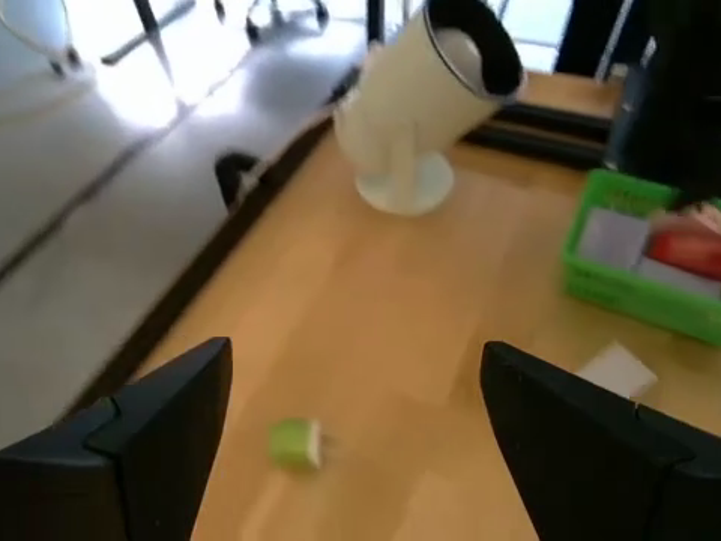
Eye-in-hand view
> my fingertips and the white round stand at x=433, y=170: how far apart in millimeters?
~448 mm.
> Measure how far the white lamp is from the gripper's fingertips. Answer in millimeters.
~319 mm.
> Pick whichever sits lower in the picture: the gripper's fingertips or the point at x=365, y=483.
The point at x=365, y=483.
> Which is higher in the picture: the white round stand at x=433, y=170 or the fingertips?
The white round stand at x=433, y=170.
